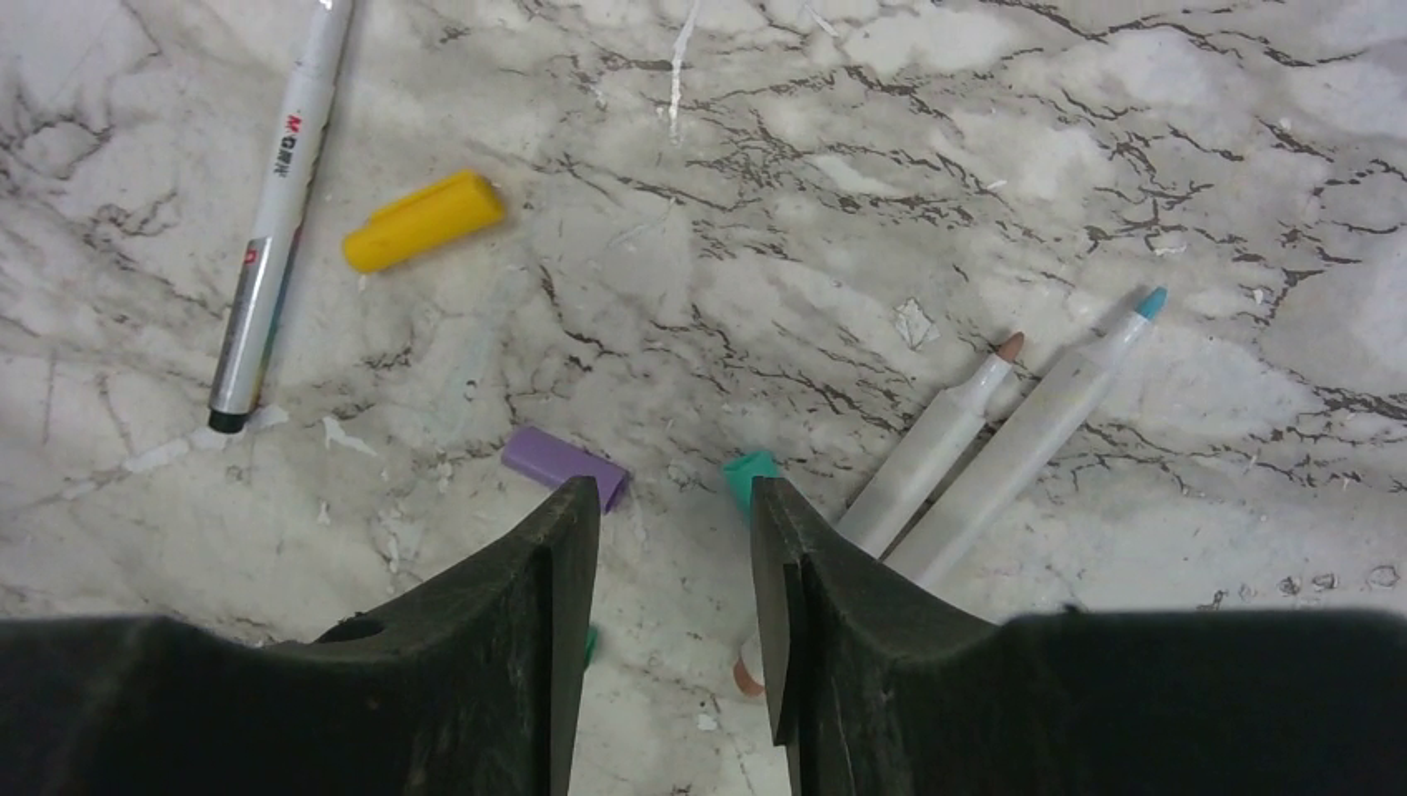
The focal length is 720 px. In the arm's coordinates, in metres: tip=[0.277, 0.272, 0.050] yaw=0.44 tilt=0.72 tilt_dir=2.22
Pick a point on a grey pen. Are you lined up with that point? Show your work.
Grey pen: at (274, 218)
Where the gripper would land, going straight down: (706, 451)
Error right in the picture ≈ -0.109 m
Error up in the picture ≈ 0.060 m
Picture right, in the arm's axes = (cos(yaw), sin(yaw)) = (cos(0.44), sin(0.44)) = (0.905, 0.426)
Picture up, in the arm's axes = (-sin(yaw), cos(yaw)) = (-0.426, 0.905)
Move = error right * picture right + error up * picture up = -0.109 * (0.905, 0.426) + 0.060 * (-0.426, 0.905) = (-0.124, 0.008) m
New position = tip + move = (0.277, 0.272) + (-0.124, 0.008) = (0.153, 0.280) m
Distance to move = sqrt((-0.124)^2 + 0.008^2) = 0.124 m
Lined up (within 0.02 m)? 0.124 >= 0.02, so no
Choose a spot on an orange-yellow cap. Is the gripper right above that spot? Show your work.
Orange-yellow cap: at (423, 221)
Where the gripper would land, going straight down: (706, 451)
Error right in the picture ≈ -0.068 m
Error up in the picture ≈ 0.057 m
Picture right, in the arm's axes = (cos(yaw), sin(yaw)) = (cos(0.44), sin(0.44)) = (0.905, 0.426)
Picture up, in the arm's axes = (-sin(yaw), cos(yaw)) = (-0.426, 0.905)
Move = error right * picture right + error up * picture up = -0.068 * (0.905, 0.426) + 0.057 * (-0.426, 0.905) = (-0.086, 0.023) m
New position = tip + move = (0.277, 0.272) + (-0.086, 0.023) = (0.191, 0.295) m
Distance to move = sqrt((-0.086)^2 + 0.023^2) = 0.089 m
Lined up (within 0.02 m)? 0.089 >= 0.02, so no
